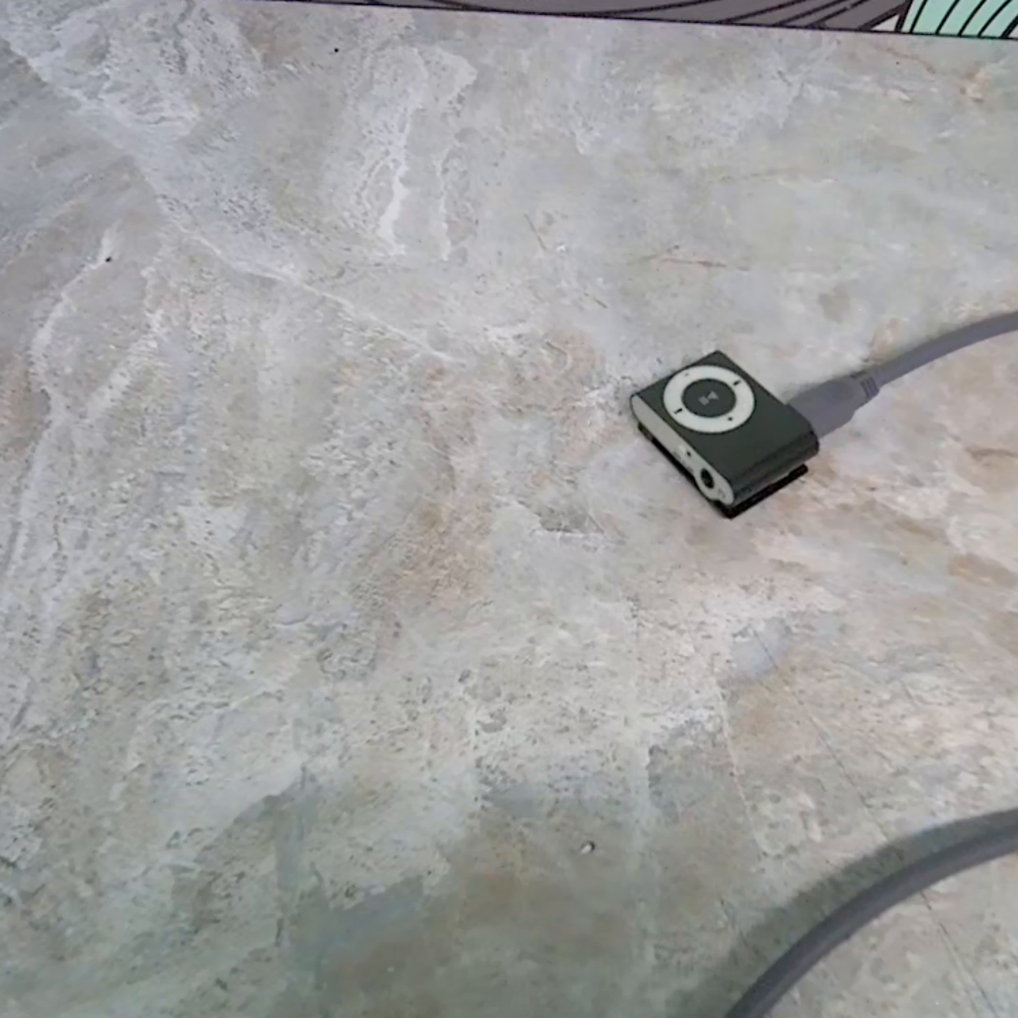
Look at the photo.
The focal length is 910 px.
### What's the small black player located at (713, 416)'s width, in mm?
About 41mm.

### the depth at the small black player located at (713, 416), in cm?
Maybe 22.8cm.

